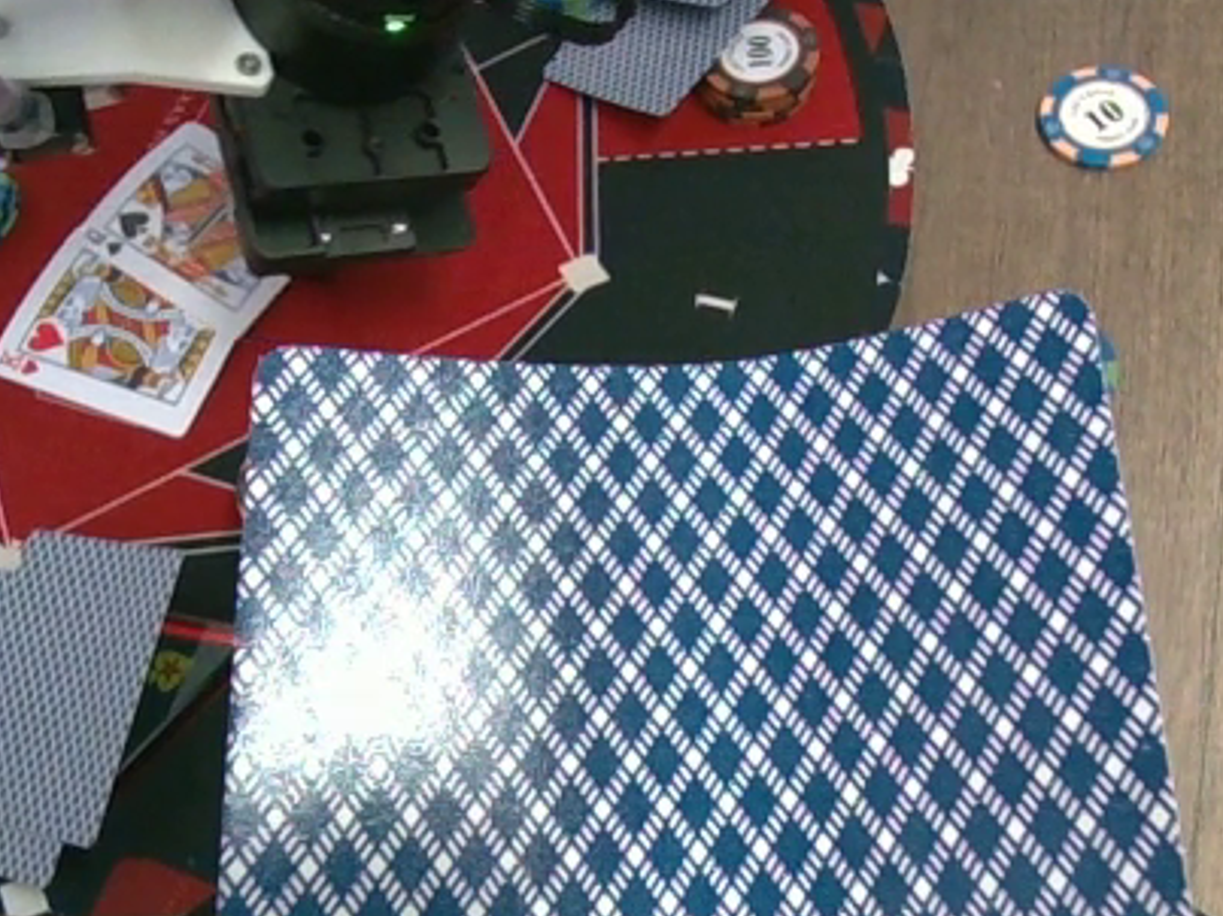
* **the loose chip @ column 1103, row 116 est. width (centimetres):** 4
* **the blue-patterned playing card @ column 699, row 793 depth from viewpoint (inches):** 3
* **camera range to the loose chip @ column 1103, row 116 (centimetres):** 38
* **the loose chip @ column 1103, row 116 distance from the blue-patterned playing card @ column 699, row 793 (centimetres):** 37
